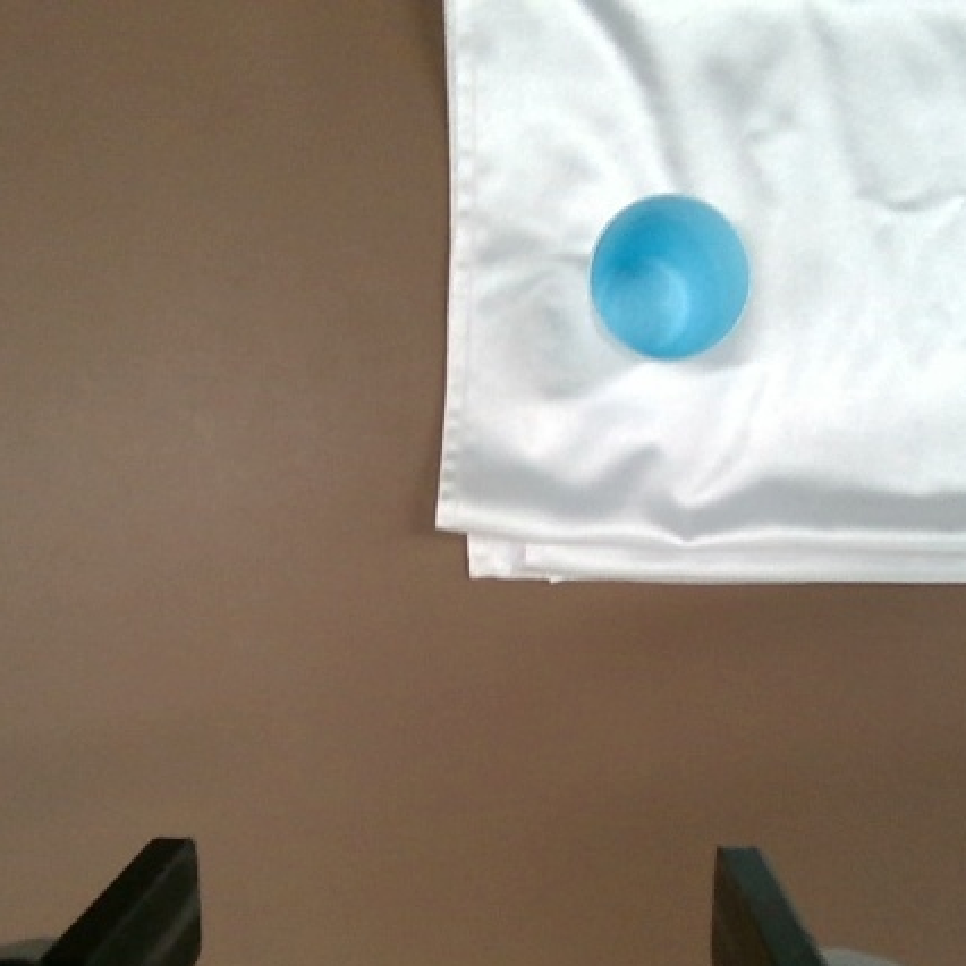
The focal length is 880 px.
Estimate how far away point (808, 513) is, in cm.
49.6
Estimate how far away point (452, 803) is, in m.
0.522
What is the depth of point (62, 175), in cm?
48.1
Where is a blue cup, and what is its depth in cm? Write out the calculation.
Pixel: (670, 261)
Opposite edges: (632, 204), (704, 348)
Size in the image = √((704 - 632)² + (348 - 204)²) = 161 px
Real size ≈ 8.1 cm
Depth = focal length × real size / size in the image = 880 × 8.1 / 161 = 44.3 cm
